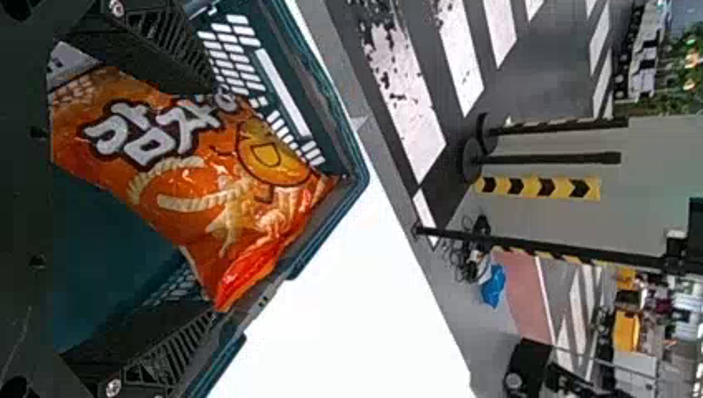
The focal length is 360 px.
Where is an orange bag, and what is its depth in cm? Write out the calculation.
Pixel: (186, 156)
Opposite edges: (87, 75), (282, 250)
Span in the image = √((282 − 87)² + (250 − 75)²) = 262 px
Actual span ≈ 19.4 cm
Depth = focal length × actual span / span in the image = 360 × 19.4 / 262 = 26.7 cm
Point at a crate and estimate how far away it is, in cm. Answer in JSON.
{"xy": [143, 296], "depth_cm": 31.8}
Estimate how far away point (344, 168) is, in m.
0.340
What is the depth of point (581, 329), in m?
6.621
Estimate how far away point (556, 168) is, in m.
2.439
